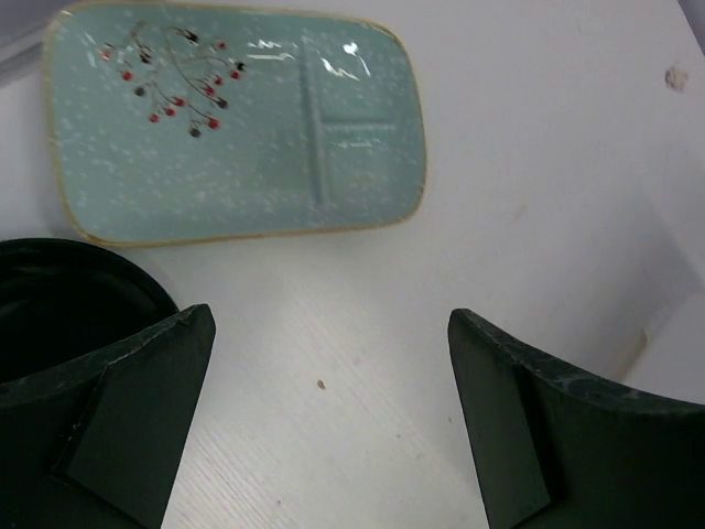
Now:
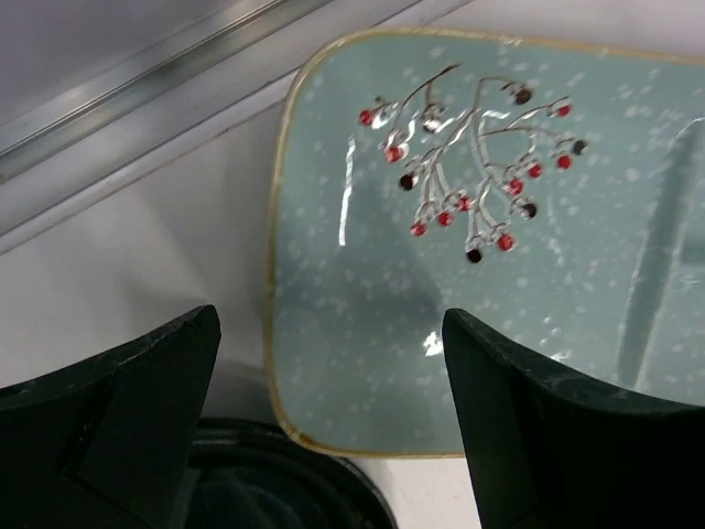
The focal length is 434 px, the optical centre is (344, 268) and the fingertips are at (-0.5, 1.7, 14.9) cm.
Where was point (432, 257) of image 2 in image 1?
[167, 135]
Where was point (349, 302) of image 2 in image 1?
[117, 164]
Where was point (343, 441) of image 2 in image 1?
[121, 239]
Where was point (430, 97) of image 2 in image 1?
[139, 42]
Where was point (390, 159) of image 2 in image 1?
[125, 79]
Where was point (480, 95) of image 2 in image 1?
[167, 39]
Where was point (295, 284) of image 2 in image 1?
[72, 145]
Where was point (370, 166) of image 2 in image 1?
[113, 83]
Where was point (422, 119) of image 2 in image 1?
[139, 55]
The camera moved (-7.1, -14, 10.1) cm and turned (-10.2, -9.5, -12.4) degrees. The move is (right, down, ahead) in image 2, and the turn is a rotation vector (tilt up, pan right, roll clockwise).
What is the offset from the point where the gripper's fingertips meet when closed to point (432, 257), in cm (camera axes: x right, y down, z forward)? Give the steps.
In image 1: (167, 135)
Lens distortion: small
Without the rotation = (167, 135) rotated by (10.2, 9.5, 12.4) degrees = (277, 25)
Disparity in y = 25 - 257 = -232 px
Pixels from centre = 25 - 268 = -243 px
Depth = (focal length * move down - pixels from centre * move ahead) / disparity = (434 * (-14) - (-243) * 10.1) / (-232) = (-6076 - (-2454.3)) / (-232) = -3621.7 / (-232) = 15.6 cm
Right of the camera = (x - centre x) * depth / focal length = (432 - 344) * 15.6 / 434 = 3.2 cm
Down from the camera = (y - centre y) * depth / focal length = (257 - 268) * 15.6 / 434 = -0.4 cm
From the fingertips = (right, down, depth) - fingertips = (3.2, -0.4, 15.6) - (-0.5, 1.7, 14.9) = (3.7, -2.1, 0.7) cm
Between the fingers? no
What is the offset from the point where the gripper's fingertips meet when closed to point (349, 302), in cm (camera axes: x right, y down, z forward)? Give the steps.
In image 1: (117, 164)
Lens distortion: small
Without the rotation = (117, 164) rotated by (10.2, 9.5, 12.4) degrees = (225, 48)
Disparity in y = 48 - 302 = -254 px
Pixels from centre = 48 - 268 = -220 px
Depth = (focal length * move down - pixels from centre * move ahead) / disparity = (434 * (-14) - (-220) * 10.1) / (-254) = (-6076 - (-2222)) / (-254) = -3854 / (-254) = 15.2 cm
Right of the camera = (x - centre x) * depth / focal length = (349 - 344) * 15.2 / 434 = 0.2 cm
Down from the camera = (y - centre y) * depth / focal length = (302 - 268) * 15.2 / 434 = 1.2 cm
From the fingertips = (right, down, depth) - fingertips = (0.2, 1.2, 15.2) - (-0.5, 1.7, 14.9) = (0.7, -0.5, 0.3) cm
Between the fingers? maybe
